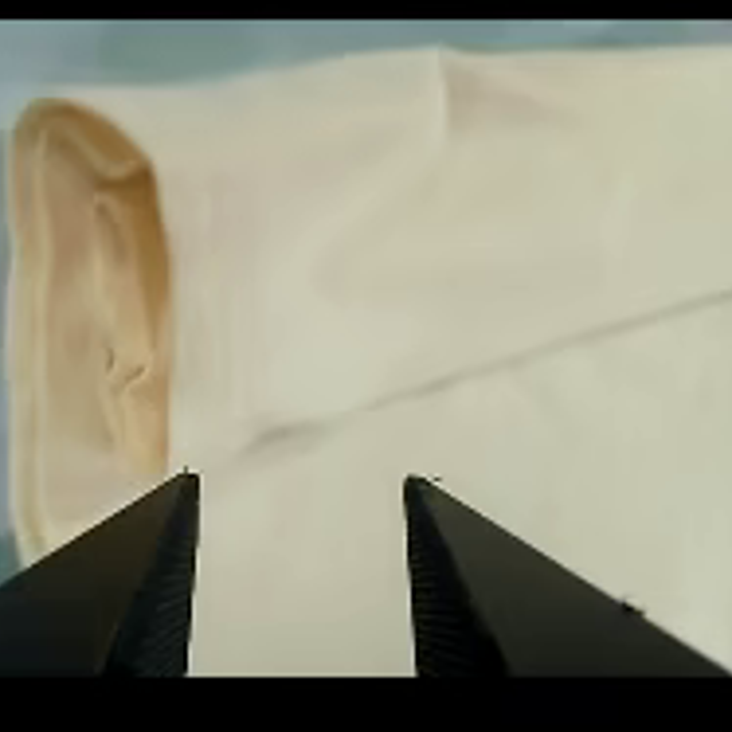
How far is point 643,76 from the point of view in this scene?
32.3 cm

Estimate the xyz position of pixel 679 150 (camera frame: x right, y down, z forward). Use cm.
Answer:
(11.2, -7.7, 34.4)

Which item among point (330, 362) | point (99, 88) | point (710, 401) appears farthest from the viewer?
point (710, 401)

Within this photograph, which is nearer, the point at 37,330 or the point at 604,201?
the point at 37,330

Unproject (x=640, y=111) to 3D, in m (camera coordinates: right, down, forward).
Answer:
(0.094, -0.087, 0.327)

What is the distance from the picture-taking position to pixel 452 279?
29.6 centimetres

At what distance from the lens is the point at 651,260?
352 mm

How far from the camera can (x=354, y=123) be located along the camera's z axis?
0.844 feet

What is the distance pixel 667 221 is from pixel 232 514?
0.638 ft

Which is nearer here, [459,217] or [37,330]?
[37,330]

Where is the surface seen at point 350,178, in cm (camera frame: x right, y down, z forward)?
(-0.4, -5.2, 26.2)

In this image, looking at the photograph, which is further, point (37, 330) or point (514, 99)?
point (514, 99)

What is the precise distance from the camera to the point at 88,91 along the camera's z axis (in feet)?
0.69

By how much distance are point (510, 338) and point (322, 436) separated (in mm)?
78

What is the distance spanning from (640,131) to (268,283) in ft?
0.50

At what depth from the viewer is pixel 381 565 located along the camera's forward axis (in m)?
0.31

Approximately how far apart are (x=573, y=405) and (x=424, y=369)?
3.02 inches

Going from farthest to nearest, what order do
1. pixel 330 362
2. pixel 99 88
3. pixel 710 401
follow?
pixel 710 401, pixel 330 362, pixel 99 88

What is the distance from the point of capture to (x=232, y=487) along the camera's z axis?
0.27 meters

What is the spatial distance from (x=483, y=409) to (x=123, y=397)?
0.434 ft

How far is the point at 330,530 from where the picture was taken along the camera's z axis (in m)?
0.30

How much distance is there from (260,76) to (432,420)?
126mm

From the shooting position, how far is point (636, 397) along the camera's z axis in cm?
37.1
